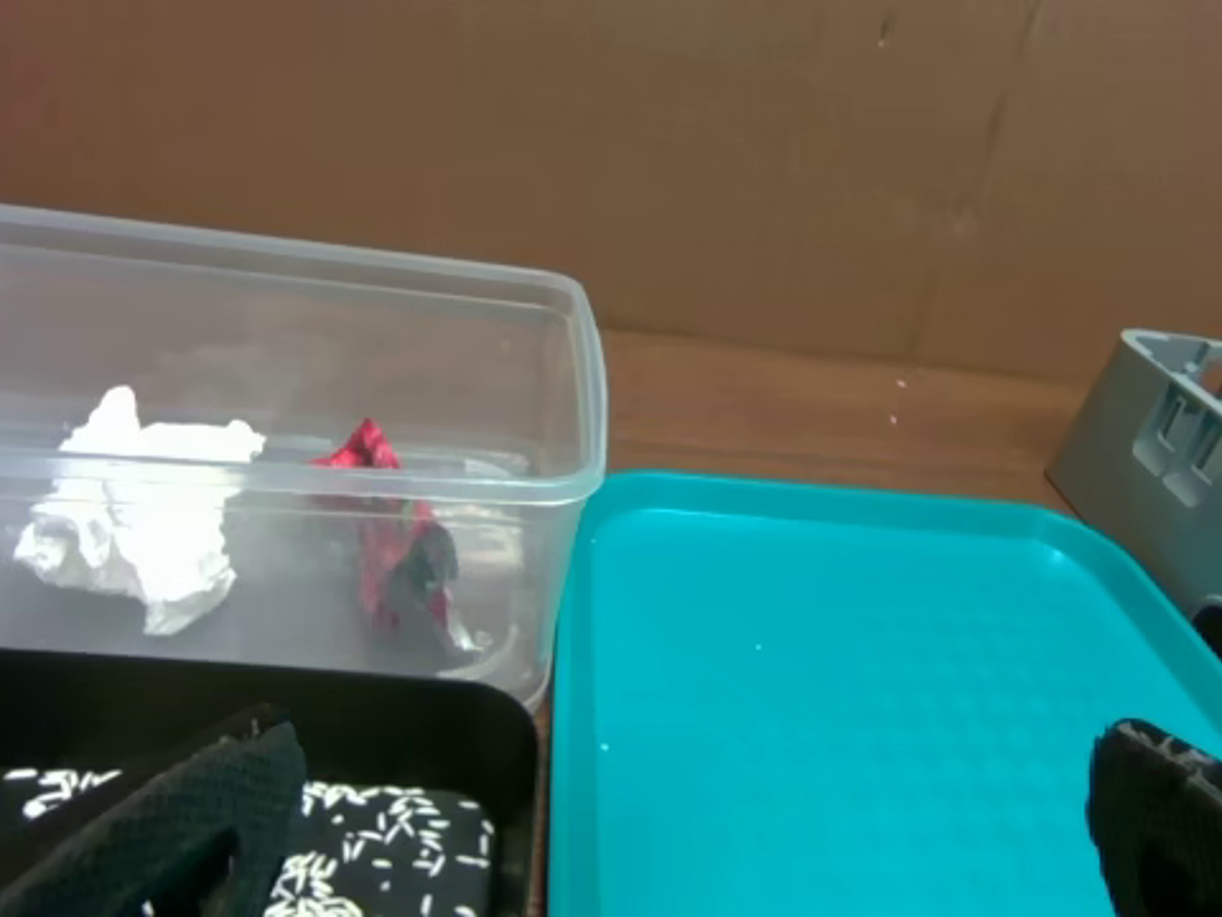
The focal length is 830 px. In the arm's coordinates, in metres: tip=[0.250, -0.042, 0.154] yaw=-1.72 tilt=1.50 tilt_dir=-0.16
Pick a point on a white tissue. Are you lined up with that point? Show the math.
White tissue: pixel (123, 536)
Spot straight below the gripper: below the picture
Gap right in the picture ≈ -0.152 m
Gap up in the picture ≈ 0.129 m
Picture right, in the arm's axes = (cos(yaw), sin(yaw)) = (cos(-1.72), sin(-1.72)) = (-0.149, -0.989)
Picture up, in the arm's axes = (-sin(yaw), cos(yaw)) = (0.989, -0.149)
Move = gap right × picture right + gap up × picture up = -0.152 × (-0.149, -0.989) + 0.129 × (0.989, -0.149) = (0.150, 0.131) m
Goal = tip + move = (0.250, -0.042) + (0.150, 0.131) = (0.400, 0.089) m
Distance to move = √(0.150² + 0.131²) = 0.199 m
Lined up (within 0.02 m)? 0.199 ≥ 0.02, so no
